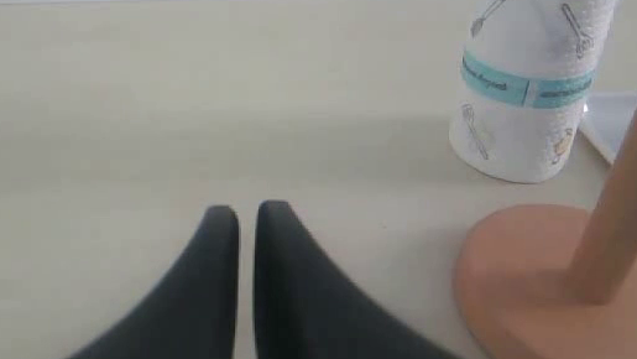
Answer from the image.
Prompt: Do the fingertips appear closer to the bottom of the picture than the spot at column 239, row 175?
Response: yes

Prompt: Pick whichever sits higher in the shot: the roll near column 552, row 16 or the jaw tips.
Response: the roll near column 552, row 16

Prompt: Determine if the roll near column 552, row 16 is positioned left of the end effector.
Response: no

